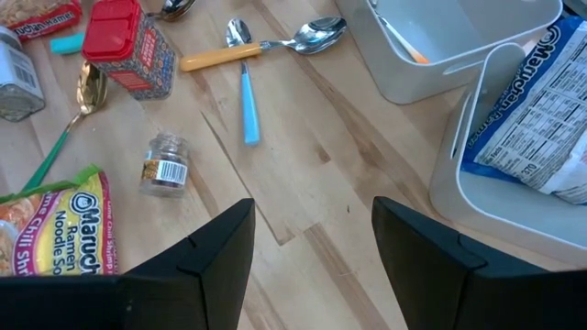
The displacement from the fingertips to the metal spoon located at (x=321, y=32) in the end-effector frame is 2.0 centimeters right, 7.5 centimeters up and 25.1 centimeters forward.
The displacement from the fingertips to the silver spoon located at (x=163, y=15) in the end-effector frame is 16.8 centimeters left, 9.8 centimeters up and 30.6 centimeters forward.
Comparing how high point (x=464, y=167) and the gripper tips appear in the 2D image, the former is higher.
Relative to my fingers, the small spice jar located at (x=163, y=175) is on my left.
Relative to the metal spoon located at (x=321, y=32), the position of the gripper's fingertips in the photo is lower.
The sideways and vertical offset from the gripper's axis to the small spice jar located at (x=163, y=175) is 12.6 centimeters left and 4.8 centimeters down.
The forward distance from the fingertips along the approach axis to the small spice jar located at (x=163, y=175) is 15.1 centimeters.
